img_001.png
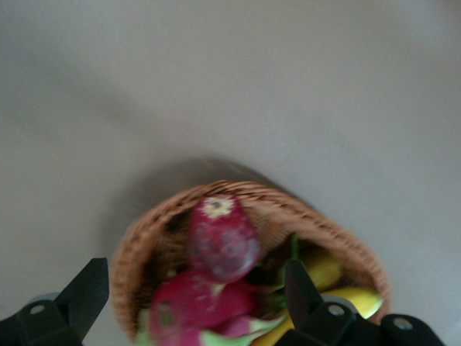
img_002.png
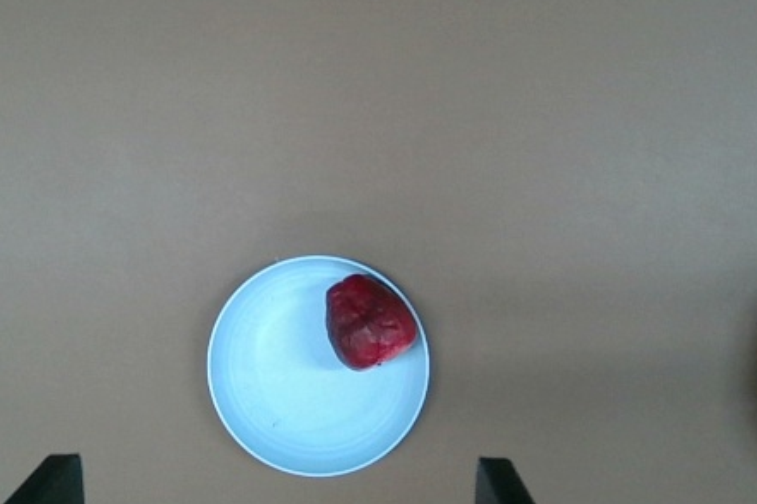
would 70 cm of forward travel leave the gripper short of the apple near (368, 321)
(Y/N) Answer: N
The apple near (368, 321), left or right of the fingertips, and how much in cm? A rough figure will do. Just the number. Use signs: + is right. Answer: 5
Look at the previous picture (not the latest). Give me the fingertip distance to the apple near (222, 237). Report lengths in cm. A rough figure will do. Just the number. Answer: 10
